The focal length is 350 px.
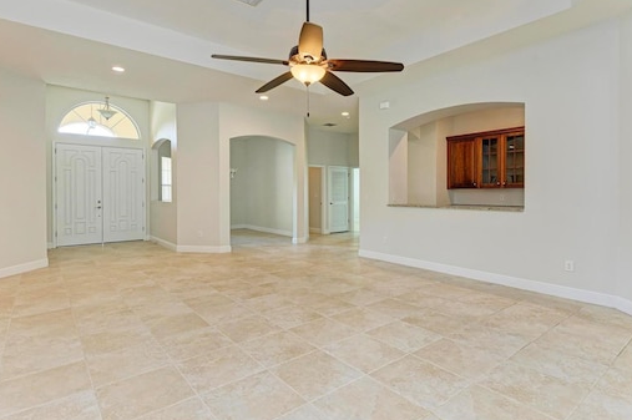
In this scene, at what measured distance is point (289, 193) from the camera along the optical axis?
9.38 metres

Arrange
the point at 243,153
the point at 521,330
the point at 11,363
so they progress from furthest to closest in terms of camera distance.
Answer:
the point at 243,153
the point at 521,330
the point at 11,363

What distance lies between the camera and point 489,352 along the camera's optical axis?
2.73 m

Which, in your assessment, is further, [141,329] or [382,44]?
[382,44]

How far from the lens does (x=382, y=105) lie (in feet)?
19.6

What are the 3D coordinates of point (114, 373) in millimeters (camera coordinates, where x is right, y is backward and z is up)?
(-1378, -2415, -1106)

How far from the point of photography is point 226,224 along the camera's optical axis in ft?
23.4

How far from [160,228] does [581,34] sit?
8.14 metres

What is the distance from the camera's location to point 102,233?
8.07 metres

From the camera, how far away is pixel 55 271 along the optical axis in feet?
17.6

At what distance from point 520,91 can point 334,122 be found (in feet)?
15.9

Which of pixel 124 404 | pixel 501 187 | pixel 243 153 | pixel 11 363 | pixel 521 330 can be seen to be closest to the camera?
pixel 124 404

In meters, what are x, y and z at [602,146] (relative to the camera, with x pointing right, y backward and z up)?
(3.00, -3.68, 0.67)

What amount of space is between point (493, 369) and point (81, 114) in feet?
29.3

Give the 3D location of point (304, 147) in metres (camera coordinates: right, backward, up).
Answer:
(-0.28, -8.34, 1.52)

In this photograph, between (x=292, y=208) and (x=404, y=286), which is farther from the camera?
(x=292, y=208)

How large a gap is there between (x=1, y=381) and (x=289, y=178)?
7.44 metres

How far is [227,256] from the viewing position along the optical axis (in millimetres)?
6679

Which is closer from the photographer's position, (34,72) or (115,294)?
(115,294)

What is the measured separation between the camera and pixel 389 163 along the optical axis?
19.8 ft

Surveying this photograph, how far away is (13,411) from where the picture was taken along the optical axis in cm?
200

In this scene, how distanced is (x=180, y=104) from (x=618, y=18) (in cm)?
675

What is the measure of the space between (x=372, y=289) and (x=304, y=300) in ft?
3.03
